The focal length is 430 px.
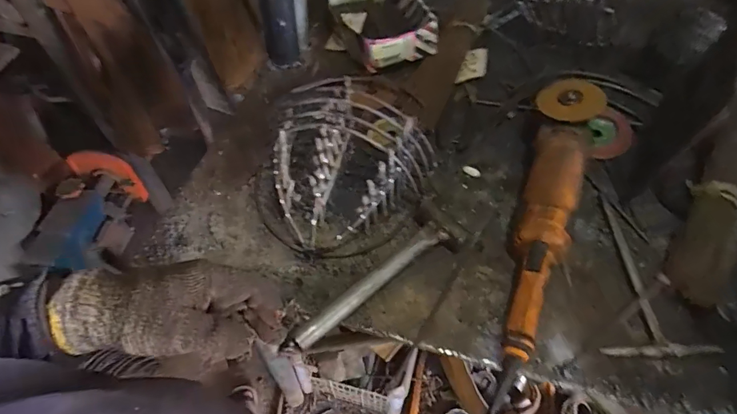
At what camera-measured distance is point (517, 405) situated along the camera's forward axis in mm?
1086

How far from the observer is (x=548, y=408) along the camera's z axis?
3.677 feet

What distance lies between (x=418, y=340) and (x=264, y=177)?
0.31 m

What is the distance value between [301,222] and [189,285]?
0.24m

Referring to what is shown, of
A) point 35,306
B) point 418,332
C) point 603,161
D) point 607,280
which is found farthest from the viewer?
point 603,161

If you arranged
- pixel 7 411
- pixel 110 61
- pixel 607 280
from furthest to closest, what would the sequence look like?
pixel 110 61
pixel 607 280
pixel 7 411

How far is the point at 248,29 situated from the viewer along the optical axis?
1.23 m

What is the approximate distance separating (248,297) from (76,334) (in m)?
0.13

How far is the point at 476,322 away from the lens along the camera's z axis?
0.48m

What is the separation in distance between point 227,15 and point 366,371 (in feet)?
3.44

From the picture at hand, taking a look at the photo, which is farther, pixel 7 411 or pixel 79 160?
pixel 79 160

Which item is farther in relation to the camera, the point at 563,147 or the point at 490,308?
the point at 563,147

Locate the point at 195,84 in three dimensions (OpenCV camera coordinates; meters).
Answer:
(-0.638, -0.453, 1.591)

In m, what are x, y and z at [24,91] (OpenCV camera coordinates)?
(-1.020, -0.343, 1.272)

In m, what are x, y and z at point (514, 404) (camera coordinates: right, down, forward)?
(0.372, 0.503, 1.090)

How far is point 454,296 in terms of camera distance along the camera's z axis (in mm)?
502

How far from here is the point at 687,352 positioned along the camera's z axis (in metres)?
0.45

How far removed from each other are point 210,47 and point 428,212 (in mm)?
1017

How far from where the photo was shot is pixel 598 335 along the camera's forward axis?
1.527ft

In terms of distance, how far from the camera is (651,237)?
54.7 cm

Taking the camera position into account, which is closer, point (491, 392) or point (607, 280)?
point (607, 280)

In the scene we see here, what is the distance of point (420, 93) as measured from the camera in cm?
80.7

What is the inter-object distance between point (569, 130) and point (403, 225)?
0.25m
